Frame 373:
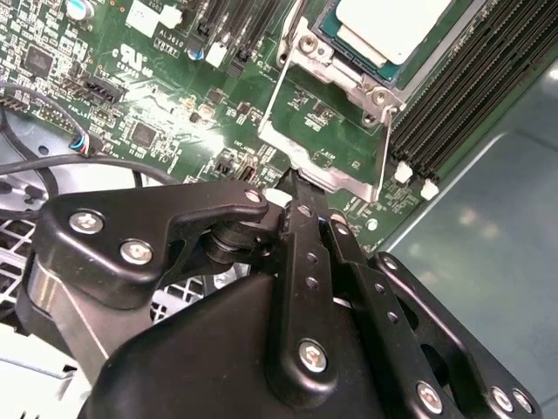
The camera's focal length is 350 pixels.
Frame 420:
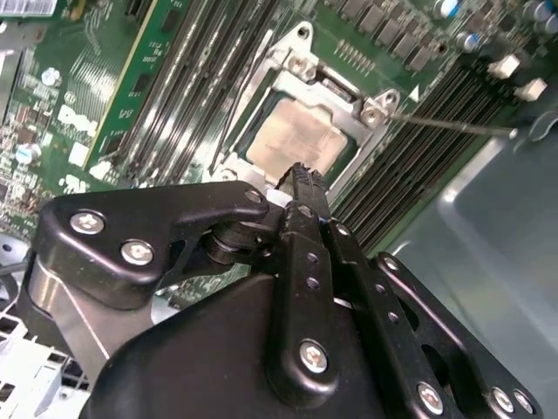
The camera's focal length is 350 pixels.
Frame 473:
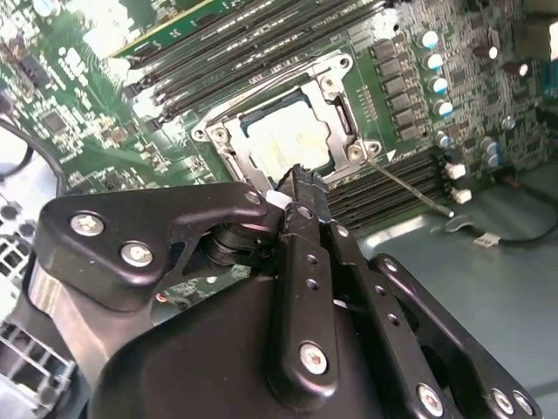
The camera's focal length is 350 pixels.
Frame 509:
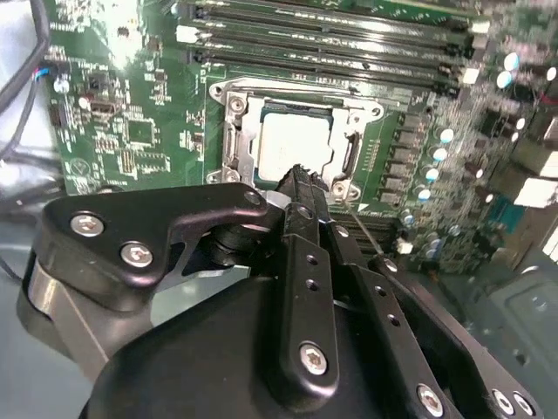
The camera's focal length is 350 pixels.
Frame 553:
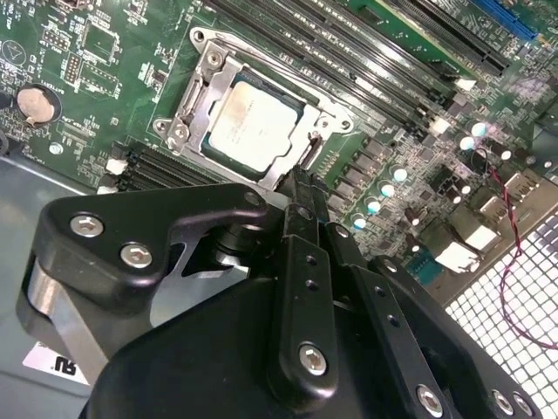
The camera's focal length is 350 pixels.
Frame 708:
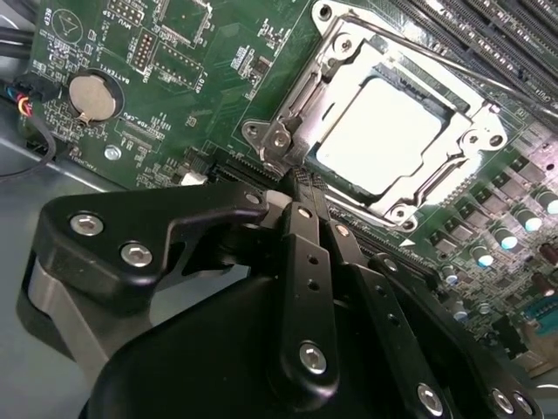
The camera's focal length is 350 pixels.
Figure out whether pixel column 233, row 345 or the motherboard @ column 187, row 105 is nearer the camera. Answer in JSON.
{"answer": "pixel column 233, row 345"}

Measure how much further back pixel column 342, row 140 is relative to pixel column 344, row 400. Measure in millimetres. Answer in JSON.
{"answer_mm": 85}

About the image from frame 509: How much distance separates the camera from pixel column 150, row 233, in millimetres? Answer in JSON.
{"answer_mm": 76}

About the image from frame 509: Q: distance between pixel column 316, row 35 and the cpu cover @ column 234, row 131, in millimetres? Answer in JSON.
{"answer_mm": 69}

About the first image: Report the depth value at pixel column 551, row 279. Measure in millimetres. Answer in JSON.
{"answer_mm": 133}

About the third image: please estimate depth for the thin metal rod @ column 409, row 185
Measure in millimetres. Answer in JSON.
{"answer_mm": 231}

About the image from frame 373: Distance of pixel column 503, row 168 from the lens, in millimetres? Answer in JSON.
{"answer_mm": 178}

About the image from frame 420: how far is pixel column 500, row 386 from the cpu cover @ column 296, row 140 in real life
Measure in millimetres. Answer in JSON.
{"answer_mm": 132}

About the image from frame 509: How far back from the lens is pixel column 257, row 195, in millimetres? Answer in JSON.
{"answer_mm": 117}

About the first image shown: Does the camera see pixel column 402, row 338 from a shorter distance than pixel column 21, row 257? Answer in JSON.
{"answer": true}

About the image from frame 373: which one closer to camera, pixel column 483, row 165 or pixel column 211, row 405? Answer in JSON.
{"answer": "pixel column 211, row 405"}

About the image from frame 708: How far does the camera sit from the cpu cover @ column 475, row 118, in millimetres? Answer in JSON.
{"answer_mm": 146}

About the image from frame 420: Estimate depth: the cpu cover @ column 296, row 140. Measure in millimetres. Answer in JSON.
{"answer_mm": 180}

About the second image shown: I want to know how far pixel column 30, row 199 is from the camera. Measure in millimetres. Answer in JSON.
{"answer_mm": 200}

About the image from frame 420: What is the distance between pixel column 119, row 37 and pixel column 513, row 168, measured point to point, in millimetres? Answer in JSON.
{"answer_mm": 205}

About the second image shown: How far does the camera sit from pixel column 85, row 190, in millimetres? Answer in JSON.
{"answer_mm": 198}

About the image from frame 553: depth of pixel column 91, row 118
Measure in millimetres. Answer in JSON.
{"answer_mm": 203}

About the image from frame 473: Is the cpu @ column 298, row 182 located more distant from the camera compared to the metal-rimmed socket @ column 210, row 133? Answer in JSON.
{"answer": false}

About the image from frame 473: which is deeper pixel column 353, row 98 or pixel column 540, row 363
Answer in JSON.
{"answer": "pixel column 353, row 98"}

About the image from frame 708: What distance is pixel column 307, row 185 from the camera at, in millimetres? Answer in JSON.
{"answer_mm": 148}

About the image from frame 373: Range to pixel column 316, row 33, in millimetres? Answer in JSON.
{"answer_mm": 163}

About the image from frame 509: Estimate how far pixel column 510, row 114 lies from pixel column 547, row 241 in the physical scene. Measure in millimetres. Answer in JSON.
{"answer_mm": 82}

